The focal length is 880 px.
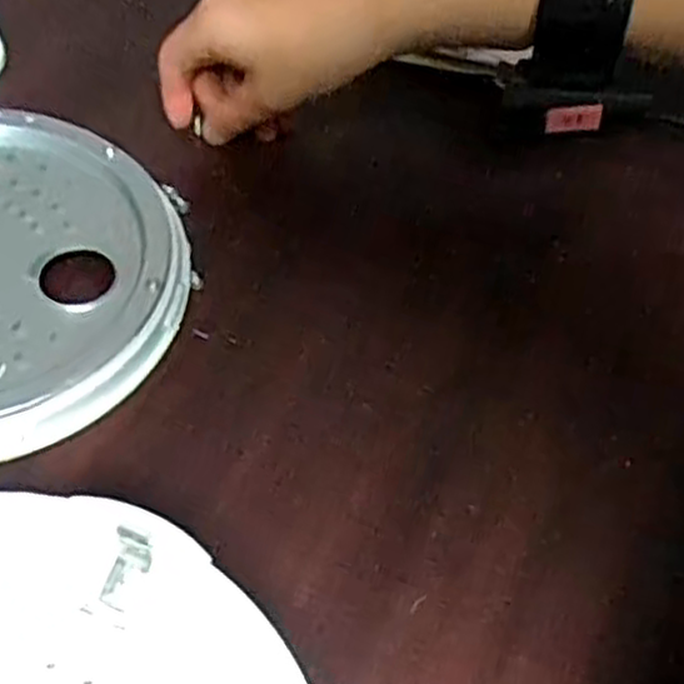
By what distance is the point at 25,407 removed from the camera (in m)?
0.346

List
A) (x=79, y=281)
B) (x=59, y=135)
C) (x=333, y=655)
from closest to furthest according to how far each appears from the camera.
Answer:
(x=333, y=655) → (x=79, y=281) → (x=59, y=135)

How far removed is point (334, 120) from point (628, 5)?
156 millimetres

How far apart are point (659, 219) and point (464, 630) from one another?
0.783ft

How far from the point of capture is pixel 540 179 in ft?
1.495

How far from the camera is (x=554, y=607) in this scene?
1.123 ft

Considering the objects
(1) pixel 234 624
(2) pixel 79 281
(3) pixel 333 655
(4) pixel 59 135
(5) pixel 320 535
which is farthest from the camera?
(4) pixel 59 135

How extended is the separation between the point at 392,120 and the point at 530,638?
0.264 m

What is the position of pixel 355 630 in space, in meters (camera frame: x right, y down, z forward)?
(0.005, 0.105, 0.314)

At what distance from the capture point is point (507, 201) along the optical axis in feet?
1.544

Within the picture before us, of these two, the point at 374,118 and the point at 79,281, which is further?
the point at 374,118

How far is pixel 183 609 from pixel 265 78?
25.7 centimetres

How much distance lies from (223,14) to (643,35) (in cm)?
18.6

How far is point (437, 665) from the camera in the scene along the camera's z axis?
1.022 ft

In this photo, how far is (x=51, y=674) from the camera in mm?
267

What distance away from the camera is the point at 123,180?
43.1cm

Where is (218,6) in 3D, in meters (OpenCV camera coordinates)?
(-0.059, -0.157, 0.427)

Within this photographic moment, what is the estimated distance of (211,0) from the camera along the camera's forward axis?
0.433 metres

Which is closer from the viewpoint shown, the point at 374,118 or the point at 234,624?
the point at 234,624

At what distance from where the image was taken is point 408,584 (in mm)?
331

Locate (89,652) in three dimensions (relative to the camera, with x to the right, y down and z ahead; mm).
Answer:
(-81, 100, 273)

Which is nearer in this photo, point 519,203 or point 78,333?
point 78,333

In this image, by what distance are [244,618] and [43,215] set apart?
240mm
